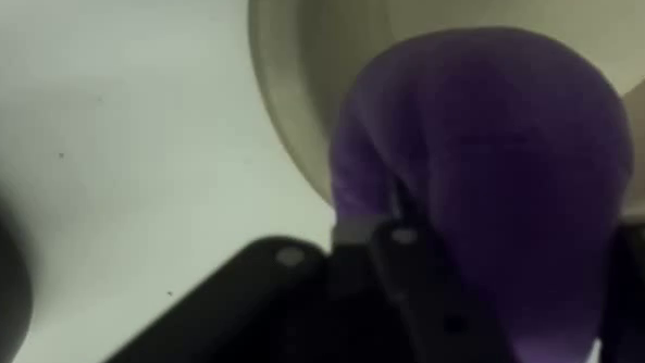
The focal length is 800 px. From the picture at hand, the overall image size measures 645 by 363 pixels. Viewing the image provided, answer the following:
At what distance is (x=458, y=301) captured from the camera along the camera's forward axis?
0.10 metres

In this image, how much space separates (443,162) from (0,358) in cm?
20.1

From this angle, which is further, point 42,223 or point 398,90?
point 42,223

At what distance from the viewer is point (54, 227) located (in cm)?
29.1

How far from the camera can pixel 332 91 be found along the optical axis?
214mm

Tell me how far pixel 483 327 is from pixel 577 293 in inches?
1.55

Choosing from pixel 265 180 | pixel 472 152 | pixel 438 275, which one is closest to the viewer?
pixel 438 275

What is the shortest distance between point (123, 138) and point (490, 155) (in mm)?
164

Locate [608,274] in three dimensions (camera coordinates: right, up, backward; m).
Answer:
(0.045, -0.014, -0.127)

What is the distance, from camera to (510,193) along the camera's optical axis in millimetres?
132

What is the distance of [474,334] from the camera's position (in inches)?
3.83

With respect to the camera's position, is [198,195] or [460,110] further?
[198,195]

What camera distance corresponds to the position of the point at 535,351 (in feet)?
0.44

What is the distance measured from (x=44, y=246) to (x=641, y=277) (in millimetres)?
233

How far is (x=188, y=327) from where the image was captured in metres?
0.11

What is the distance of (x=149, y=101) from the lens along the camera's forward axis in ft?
0.85

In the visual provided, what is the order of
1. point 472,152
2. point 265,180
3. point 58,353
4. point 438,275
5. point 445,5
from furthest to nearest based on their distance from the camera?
point 58,353 → point 265,180 → point 445,5 → point 472,152 → point 438,275

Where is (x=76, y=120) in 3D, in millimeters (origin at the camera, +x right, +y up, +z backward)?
(-82, 21, -265)

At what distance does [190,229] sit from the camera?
0.947 feet

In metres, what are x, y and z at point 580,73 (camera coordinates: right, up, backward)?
(0.048, 0.020, -0.147)

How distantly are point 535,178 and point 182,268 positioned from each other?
0.19 m

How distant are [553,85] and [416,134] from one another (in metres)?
0.03
